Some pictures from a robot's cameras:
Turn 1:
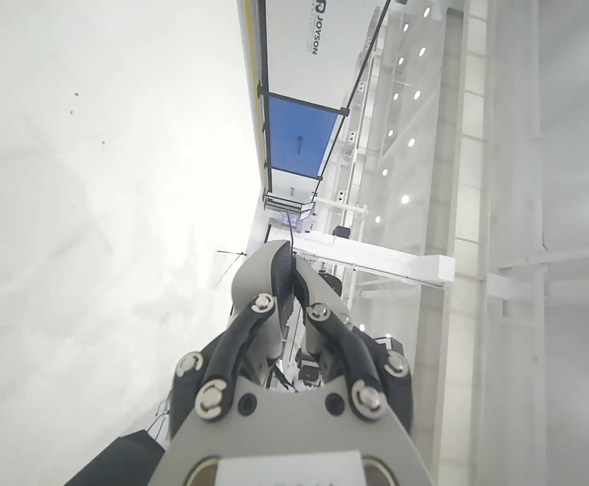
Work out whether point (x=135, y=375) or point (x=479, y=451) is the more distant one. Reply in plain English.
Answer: The farther one is point (x=479, y=451).
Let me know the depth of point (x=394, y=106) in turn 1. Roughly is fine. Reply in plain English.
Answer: Close to 7.0 meters.
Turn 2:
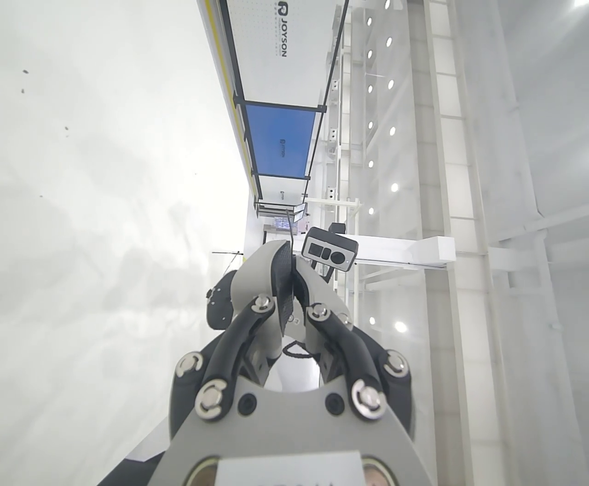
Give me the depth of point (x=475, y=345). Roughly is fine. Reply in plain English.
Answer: Approximately 3.6 meters.
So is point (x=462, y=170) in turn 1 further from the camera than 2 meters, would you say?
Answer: yes
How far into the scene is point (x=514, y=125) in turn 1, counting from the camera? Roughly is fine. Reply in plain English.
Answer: Its depth is about 4.4 meters.
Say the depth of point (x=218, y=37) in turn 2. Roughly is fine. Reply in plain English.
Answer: 1.8 meters or so.
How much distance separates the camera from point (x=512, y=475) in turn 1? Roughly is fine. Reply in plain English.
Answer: Somewhere near 3.0 meters.
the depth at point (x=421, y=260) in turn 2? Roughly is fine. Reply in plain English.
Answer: Approximately 5.0 meters.
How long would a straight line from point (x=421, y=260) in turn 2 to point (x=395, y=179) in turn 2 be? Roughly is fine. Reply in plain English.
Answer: Just about 2.4 meters.
